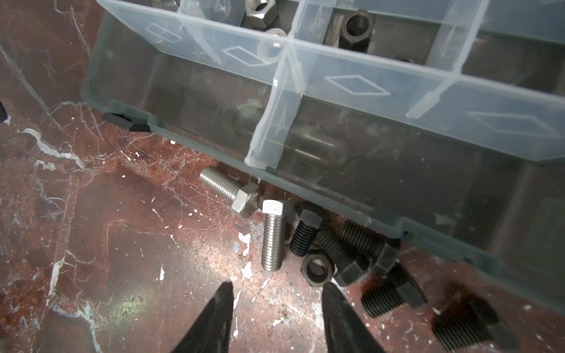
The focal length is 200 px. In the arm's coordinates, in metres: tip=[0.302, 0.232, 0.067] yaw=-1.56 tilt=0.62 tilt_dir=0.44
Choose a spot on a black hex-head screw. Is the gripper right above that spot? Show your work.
Black hex-head screw: at (399, 289)
Spot straight below the gripper: (295, 255)
Gap right in the image ≈ 0.064 m
Gap up in the image ≈ -0.009 m
Image right, in the arm's axes = (cos(yaw), sin(yaw)) = (cos(-1.56), sin(-1.56)) = (0.011, -1.000)
Image up, in the arm's axes = (-sin(yaw), cos(yaw)) = (1.000, 0.011)
Move = gap right * image right + gap up * image up = 0.064 * (0.011, -1.000) + (-0.009) * (1.000, 0.011) = (-0.008, -0.064) m
Goal = tip + move = (0.302, 0.232) + (-0.008, -0.064) = (0.294, 0.168) m
Length of the move = sqrt((-0.008)^2 + (-0.064)^2) = 0.064 m
Lined up (within 0.02 m)? 0.064 >= 0.02, so no
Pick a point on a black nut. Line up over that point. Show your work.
Black nut: at (357, 23)
Spot straight below the gripper: (295, 255)
Gap right in the image ≈ 0.049 m
Gap up in the image ≈ 0.151 m
Image right, in the arm's axes = (cos(yaw), sin(yaw)) = (cos(-1.56), sin(-1.56)) = (0.011, -1.000)
Image up, in the arm's axes = (-sin(yaw), cos(yaw)) = (1.000, 0.011)
Move = gap right * image right + gap up * image up = 0.049 * (0.011, -1.000) + 0.151 * (1.000, 0.011) = (0.152, -0.047) m
Goal = tip + move = (0.302, 0.232) + (0.152, -0.047) = (0.454, 0.185) m
Length of the move = sqrt(0.152^2 + (-0.047)^2) = 0.159 m
Lined up before moving (within 0.02 m)? 0.159 >= 0.02, so no
